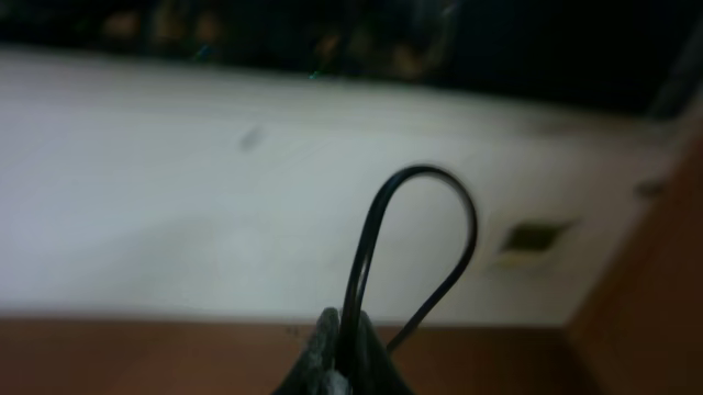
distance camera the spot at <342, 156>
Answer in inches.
Roughly 17.7 inches.

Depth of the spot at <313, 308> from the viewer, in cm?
That's 60.3 centimetres.

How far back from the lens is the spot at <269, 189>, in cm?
I'd say 47.0 centimetres.

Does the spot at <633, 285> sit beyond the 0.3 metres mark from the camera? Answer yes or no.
yes

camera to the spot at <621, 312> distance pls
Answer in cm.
Its depth is about 57.5 centimetres.

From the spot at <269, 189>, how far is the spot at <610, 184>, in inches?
My estimate is 18.7 inches.

